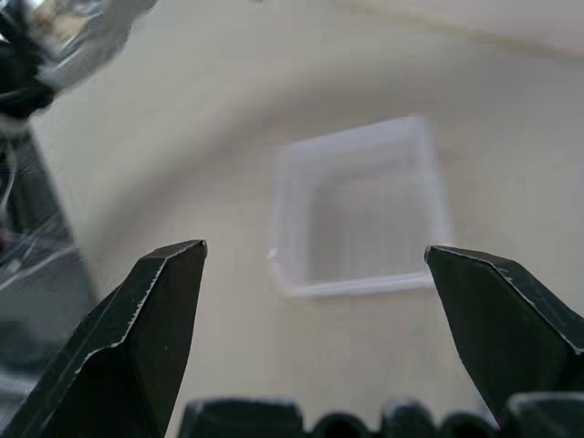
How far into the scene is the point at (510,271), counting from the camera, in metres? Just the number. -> 0.073
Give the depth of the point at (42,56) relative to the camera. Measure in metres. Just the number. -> 0.253
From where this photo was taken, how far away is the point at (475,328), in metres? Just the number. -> 0.081
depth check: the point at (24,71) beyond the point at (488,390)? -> yes
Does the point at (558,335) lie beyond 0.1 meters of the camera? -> no
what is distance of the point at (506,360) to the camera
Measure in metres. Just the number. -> 0.071
